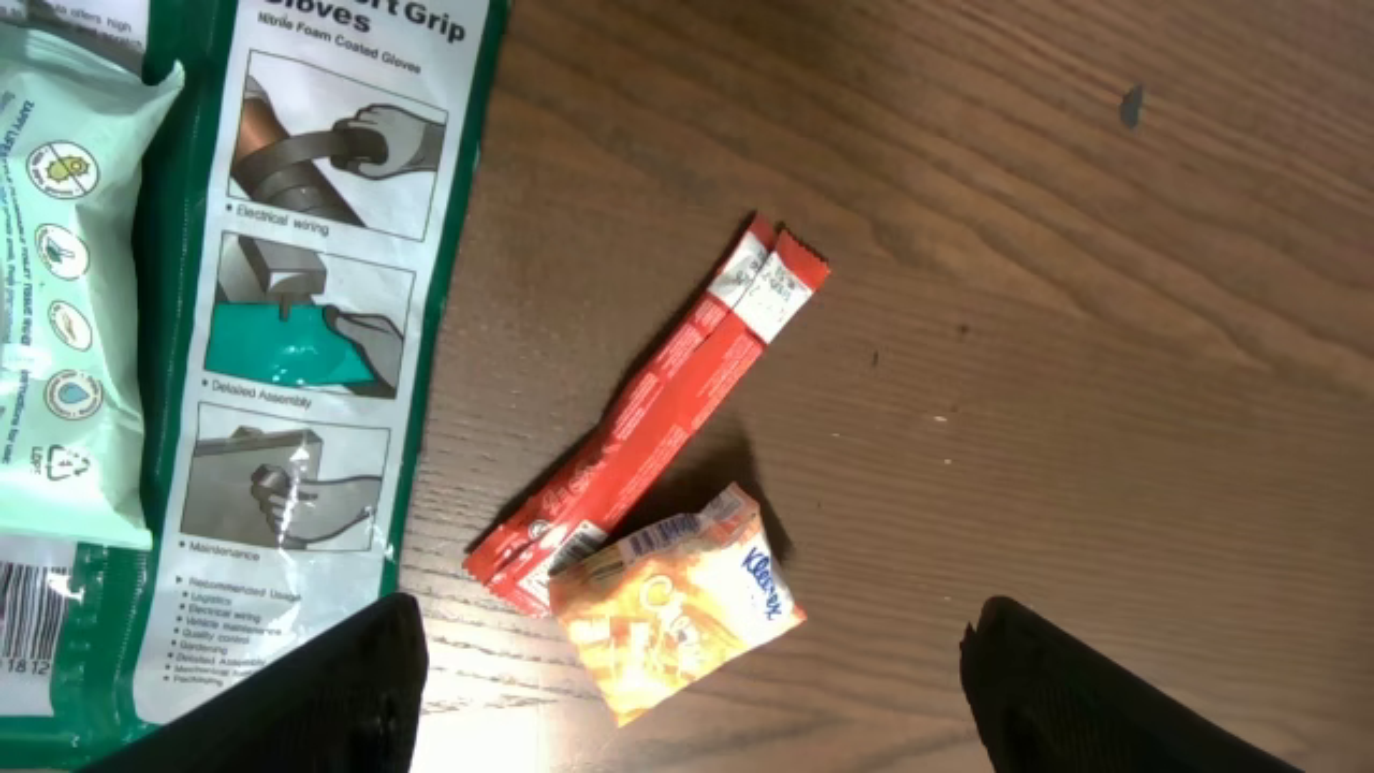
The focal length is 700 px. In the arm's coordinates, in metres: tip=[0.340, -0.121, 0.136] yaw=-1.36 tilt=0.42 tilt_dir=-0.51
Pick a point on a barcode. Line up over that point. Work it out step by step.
Barcode: at (31, 600)
Where the gripper would land: (567, 425)
Error right in the picture: about -0.148 m
Error up in the picture: about -0.040 m
Picture right, in the arm's axes = (cos(yaw), sin(yaw)) = (cos(-1.36), sin(-1.36)) = (0.209, -0.978)
Picture up, in the arm's axes = (-sin(yaw), cos(yaw)) = (0.978, 0.209)
Move = error right * picture right + error up * picture up = -0.148 * (0.209, -0.978) + (-0.040) * (0.978, 0.209) = (-0.070, 0.136) m
New position = tip + move = (0.340, -0.121) + (-0.070, 0.136) = (0.270, 0.015) m
Distance to move = sqrt((-0.070)^2 + 0.136^2) = 0.153 m
Lined up already (within 0.02 m)? 0.153 >= 0.02, so no
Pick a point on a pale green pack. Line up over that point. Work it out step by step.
Pale green pack: at (82, 114)
Where the gripper would land: (567, 425)
Error right in the picture: about -0.111 m
Error up in the picture: about 0.083 m
Picture right, in the arm's axes = (cos(yaw), sin(yaw)) = (cos(-1.36), sin(-1.36)) = (0.209, -0.978)
Picture up, in the arm's axes = (-sin(yaw), cos(yaw)) = (0.978, 0.209)
Move = error right * picture right + error up * picture up = -0.111 * (0.209, -0.978) + 0.083 * (0.978, 0.209) = (0.058, 0.126) m
New position = tip + move = (0.340, -0.121) + (0.058, 0.126) = (0.398, 0.005) m
Distance to move = sqrt(0.058^2 + 0.126^2) = 0.139 m
Lined up already (within 0.02 m)? 0.139 >= 0.02, so no
